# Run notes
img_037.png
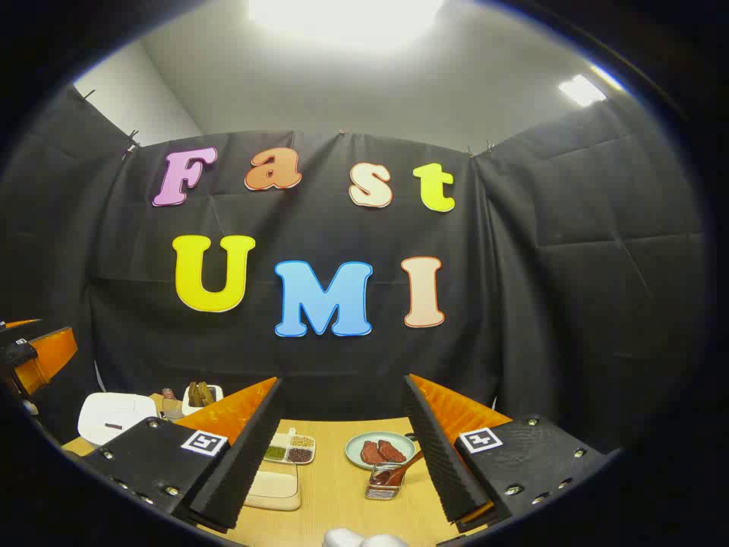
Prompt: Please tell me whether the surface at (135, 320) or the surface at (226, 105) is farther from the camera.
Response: I'd go with the surface at (226, 105).

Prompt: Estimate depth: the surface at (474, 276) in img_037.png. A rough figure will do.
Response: Looks like 981 millimetres.

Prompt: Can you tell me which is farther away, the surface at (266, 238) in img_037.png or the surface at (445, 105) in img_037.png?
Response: The more distant is the surface at (445, 105) in img_037.png.

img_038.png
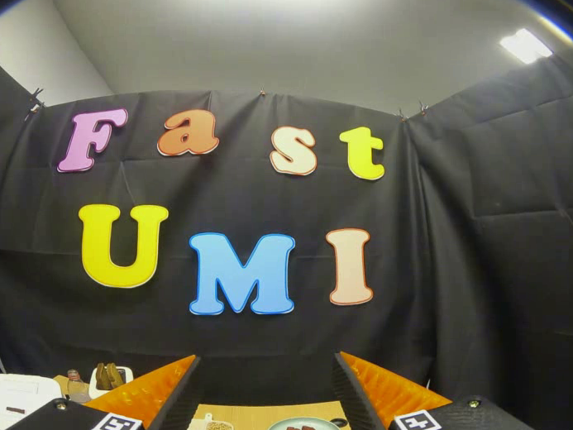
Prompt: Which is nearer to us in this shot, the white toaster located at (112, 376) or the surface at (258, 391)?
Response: The white toaster located at (112, 376).

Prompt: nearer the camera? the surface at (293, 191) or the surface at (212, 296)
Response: Closer: the surface at (212, 296)

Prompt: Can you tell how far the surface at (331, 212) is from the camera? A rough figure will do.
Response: Approximately 982 millimetres.

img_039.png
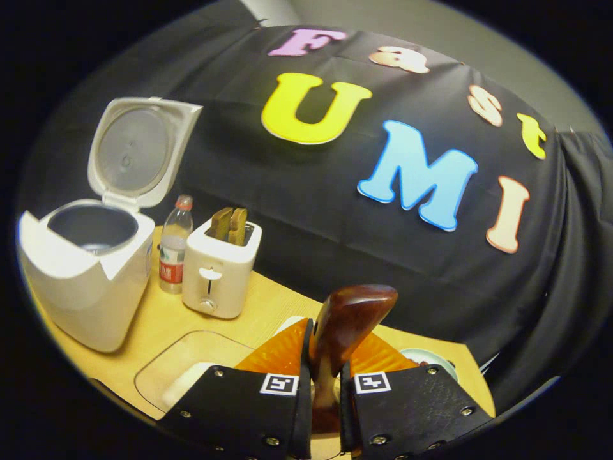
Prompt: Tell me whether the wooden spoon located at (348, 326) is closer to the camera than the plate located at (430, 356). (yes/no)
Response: yes

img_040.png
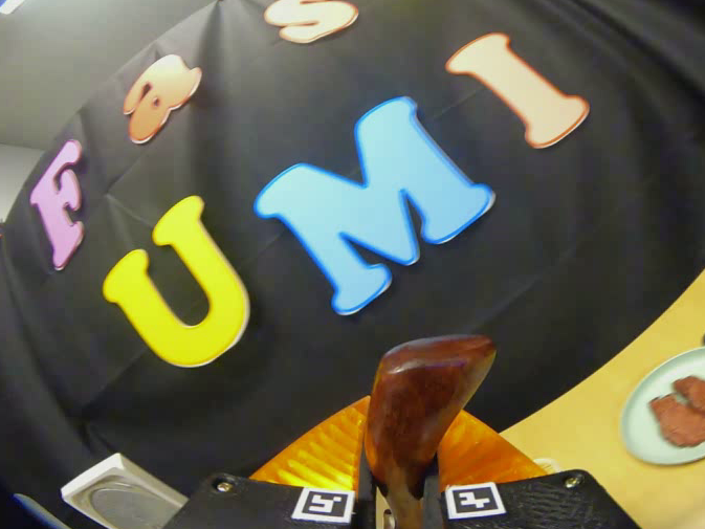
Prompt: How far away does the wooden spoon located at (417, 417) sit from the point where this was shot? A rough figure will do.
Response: About 73 millimetres from the camera.

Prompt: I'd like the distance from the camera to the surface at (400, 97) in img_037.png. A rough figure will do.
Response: 1148 millimetres from the camera.

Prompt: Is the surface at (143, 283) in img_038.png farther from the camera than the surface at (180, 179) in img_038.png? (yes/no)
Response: no

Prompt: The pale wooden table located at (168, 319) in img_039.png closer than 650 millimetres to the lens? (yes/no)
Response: yes

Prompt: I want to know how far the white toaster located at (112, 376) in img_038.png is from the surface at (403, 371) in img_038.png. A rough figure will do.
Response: About 973 millimetres.

